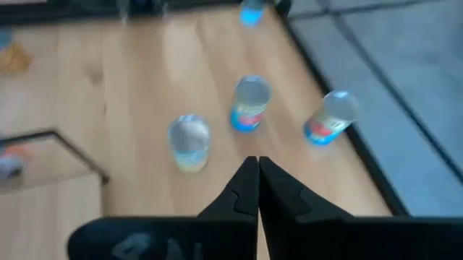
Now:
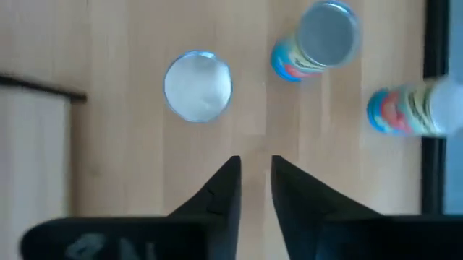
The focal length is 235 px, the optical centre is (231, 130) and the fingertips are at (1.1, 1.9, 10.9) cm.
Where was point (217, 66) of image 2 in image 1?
[196, 121]
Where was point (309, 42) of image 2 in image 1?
[245, 97]
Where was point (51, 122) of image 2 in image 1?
[91, 195]
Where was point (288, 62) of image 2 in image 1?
[240, 115]
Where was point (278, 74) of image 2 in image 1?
[239, 129]
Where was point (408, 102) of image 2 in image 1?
[319, 116]
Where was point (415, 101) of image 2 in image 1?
[323, 113]
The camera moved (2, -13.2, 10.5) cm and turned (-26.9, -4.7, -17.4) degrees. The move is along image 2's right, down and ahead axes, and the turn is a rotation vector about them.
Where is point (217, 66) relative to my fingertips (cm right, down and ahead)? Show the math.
Match in image 1: (196, 121)
Lens distortion: small
Corrected for the turn = (196, 121) rotated by (26.9, 4.7, 17.4) degrees = (235, -8)
Disparity in y = -8 - 66 = -74 px
Pixels from centre = -8 - 130 = -138 px
Depth = (focal length · move down - pixels from centre · move ahead) / disparity = (235 · (-13.2) - (-138) · 10.5) / (-74) = (-3102 - (-1449)) / (-74) = -1653 / (-74) = 22.3 cm
Right of the camera = (x - centre x) · depth / focal length = (217 - 231) · 22.3 / 235 = -1.3 cm
Down from the camera = (y - centre y) · depth / focal length = (66 - 130) · 22.3 / 235 = -6.1 cm
From the fingertips = (right, down, depth) - fingertips = (-1.3, -6.1, 22.3) - (1.1, 1.9, 10.9) = (-2.4, -8.0, 11.4) cm
Between the fingers? no
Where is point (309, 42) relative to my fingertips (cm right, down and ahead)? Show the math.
Match in image 1: (245, 97)
Lens distortion: small
Corrected for the turn = (245, 97) rotated by (26.9, 4.7, 17.4) degrees = (300, -22)
Disparity in y = -22 - 42 = -64 px
Pixels from centre = -22 - 130 = -152 px
Depth = (focal length · move down - pixels from centre · move ahead) / disparity = (235 · (-13.2) - (-152) · 10.5) / (-64) = (-3102 - (-1596)) / (-64) = -1506 / (-64) = 23.5 cm
Right of the camera = (x - centre x) · depth / focal length = (309 - 231) · 23.5 / 235 = 7.8 cm
Down from the camera = (y - centre y) · depth / focal length = (42 - 130) · 23.5 / 235 = -8.8 cm
From the fingertips = (right, down, depth) - fingertips = (7.8, -8.8, 23.5) - (1.1, 1.9, 10.9) = (6.7, -10.7, 12.6) cm
Between the fingers? no
